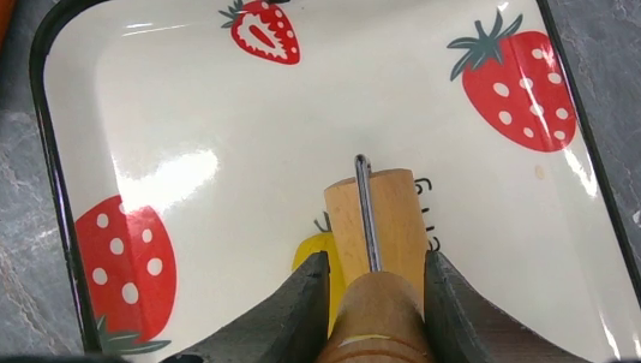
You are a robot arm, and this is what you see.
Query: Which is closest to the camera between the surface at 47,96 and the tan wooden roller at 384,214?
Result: the tan wooden roller at 384,214
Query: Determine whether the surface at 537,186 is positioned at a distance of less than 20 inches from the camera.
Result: yes
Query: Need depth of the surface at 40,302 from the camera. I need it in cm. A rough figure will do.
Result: 24 centimeters
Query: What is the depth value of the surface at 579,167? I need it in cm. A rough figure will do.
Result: 27 centimeters
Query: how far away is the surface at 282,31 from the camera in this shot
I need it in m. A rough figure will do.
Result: 0.28 meters
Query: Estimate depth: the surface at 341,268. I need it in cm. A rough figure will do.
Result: 22 centimeters
